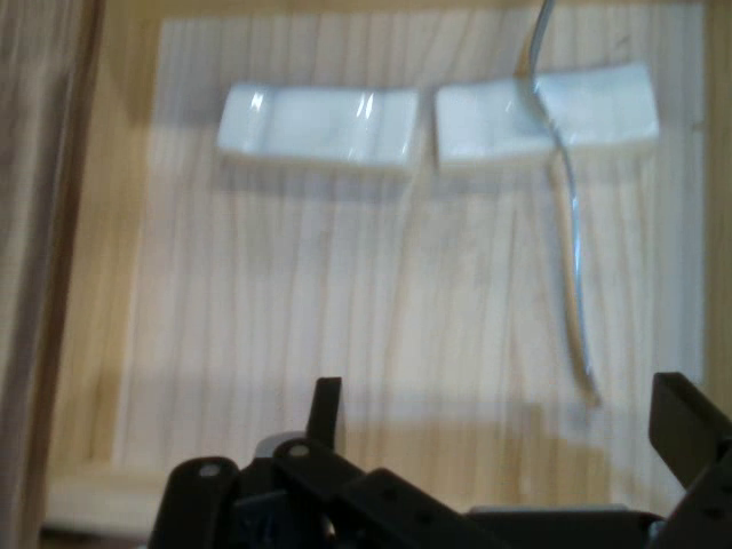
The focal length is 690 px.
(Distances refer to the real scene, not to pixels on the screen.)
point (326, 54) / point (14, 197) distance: 7.2 inches.
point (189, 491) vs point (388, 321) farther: Point (388, 321).
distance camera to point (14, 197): 11.2 inches.
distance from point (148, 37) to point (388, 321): 8.8 inches.
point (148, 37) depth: 16.2 inches.
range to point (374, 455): 13.7 inches.
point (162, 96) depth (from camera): 16.0 inches.
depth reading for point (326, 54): 15.3 inches.
